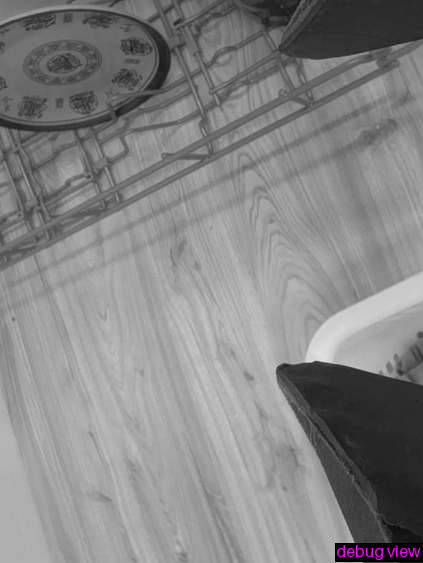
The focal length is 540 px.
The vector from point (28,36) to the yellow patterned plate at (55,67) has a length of 44 millimetres.
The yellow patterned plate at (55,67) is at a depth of 378 millimetres.
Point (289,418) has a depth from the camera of 434 millimetres.
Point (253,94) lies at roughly 394 millimetres from the camera.
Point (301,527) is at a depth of 448 millimetres.
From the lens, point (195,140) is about 422 millimetres away.
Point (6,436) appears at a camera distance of 559 millimetres.
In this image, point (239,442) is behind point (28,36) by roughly 122 millimetres.
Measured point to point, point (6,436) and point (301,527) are 297 millimetres apart.
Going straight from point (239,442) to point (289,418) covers 50 millimetres.
